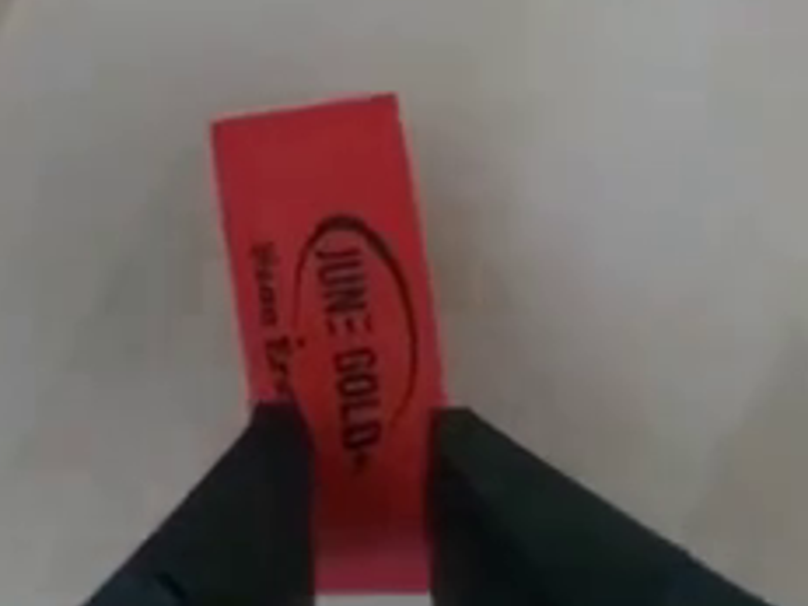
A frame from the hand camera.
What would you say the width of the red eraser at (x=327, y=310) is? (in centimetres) Approx. 1.7 cm
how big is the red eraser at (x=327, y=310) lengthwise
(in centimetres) Approx. 4.3 cm
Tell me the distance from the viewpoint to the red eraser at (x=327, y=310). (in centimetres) Approx. 9.8 cm
